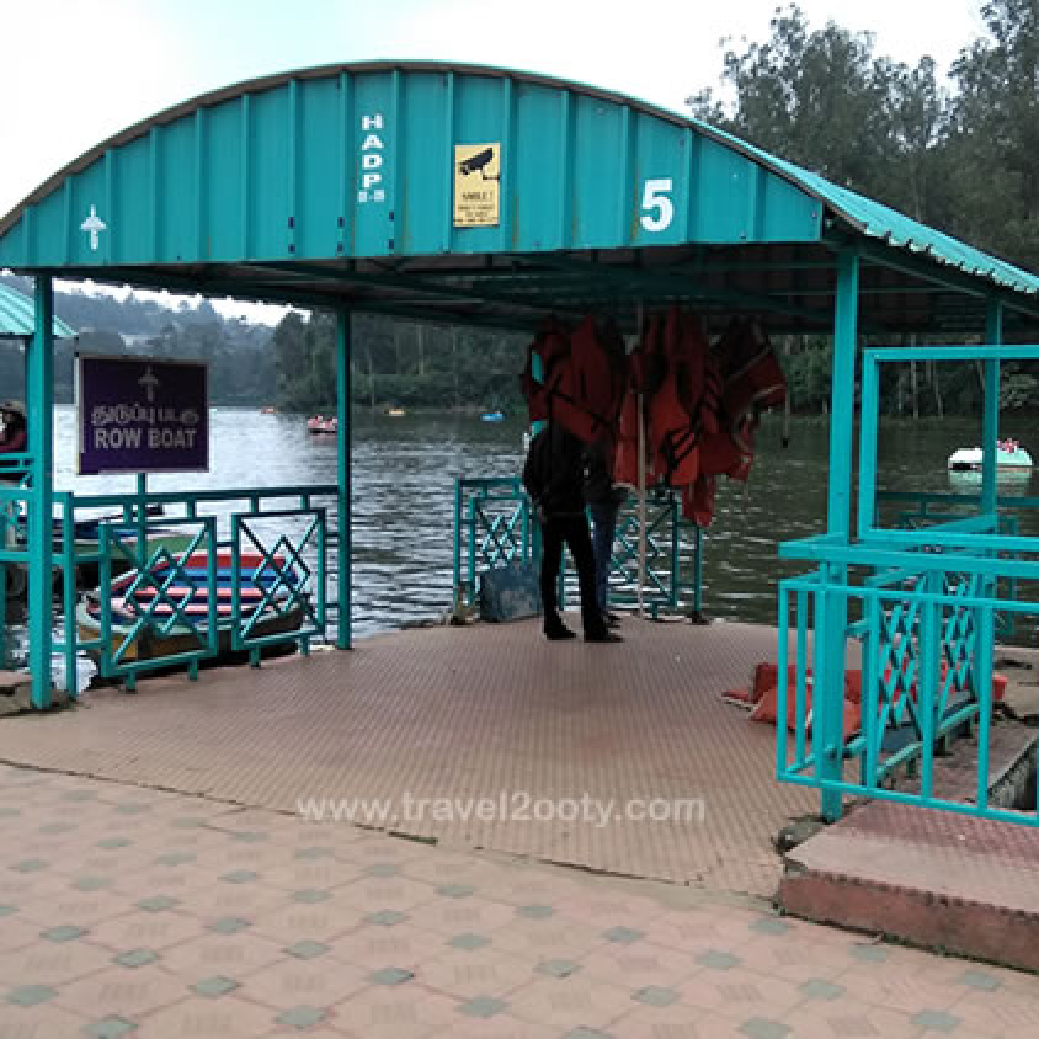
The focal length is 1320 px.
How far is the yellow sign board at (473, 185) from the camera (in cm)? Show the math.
Edges: (477, 143), (477, 228)
Physical size ≈ 39.9 cm
Size in pixels = 228 - 143 = 85 px
Distance from the camera = focal length × physical size / size in pixels = 1320 × 39.9 / 85 = 619.6 cm
